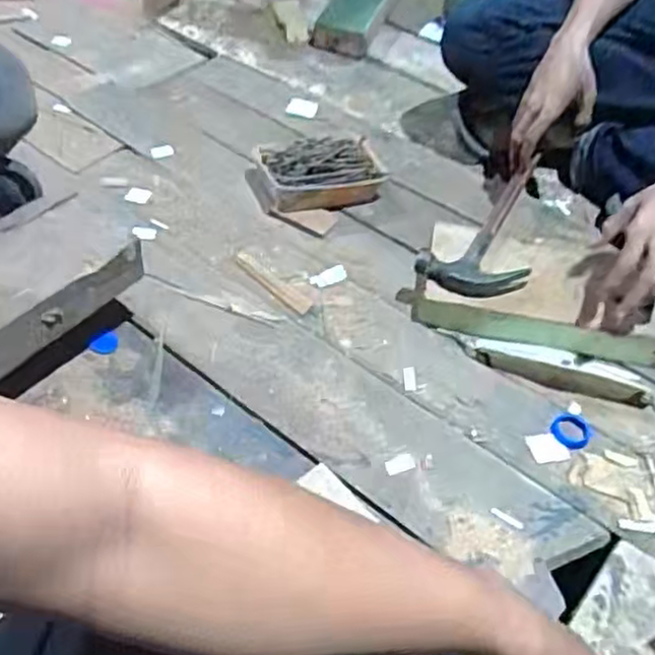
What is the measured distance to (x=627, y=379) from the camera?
0.851 m

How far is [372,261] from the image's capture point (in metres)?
0.965

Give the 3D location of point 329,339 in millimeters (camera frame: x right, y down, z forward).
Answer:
(1, 16, 861)

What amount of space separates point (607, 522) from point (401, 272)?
392 mm

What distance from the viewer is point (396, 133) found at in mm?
1155

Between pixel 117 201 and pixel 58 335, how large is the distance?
1.133 feet

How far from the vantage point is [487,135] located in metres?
1.084

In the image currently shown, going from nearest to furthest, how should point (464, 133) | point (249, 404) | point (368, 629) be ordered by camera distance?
1. point (368, 629)
2. point (249, 404)
3. point (464, 133)

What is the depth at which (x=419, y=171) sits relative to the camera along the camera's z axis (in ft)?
3.626

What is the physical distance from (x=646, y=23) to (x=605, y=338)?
42.7 cm

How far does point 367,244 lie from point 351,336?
0.578 ft

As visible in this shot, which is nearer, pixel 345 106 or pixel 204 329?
pixel 204 329

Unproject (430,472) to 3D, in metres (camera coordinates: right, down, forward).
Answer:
(0.107, 0.154, 0.754)

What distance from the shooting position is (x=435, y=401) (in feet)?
2.659

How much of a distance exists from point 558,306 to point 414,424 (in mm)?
233

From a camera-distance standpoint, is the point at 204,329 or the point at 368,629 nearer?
the point at 368,629

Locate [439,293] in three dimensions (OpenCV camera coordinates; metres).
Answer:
(0.132, -0.039, 0.871)

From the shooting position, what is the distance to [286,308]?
89.3 cm

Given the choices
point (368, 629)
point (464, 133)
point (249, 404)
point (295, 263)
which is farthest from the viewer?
point (464, 133)

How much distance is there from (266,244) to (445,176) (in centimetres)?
32.6

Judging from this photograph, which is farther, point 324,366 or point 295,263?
point 295,263

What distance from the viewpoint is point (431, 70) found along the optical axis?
126.3 cm

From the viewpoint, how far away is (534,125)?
947mm
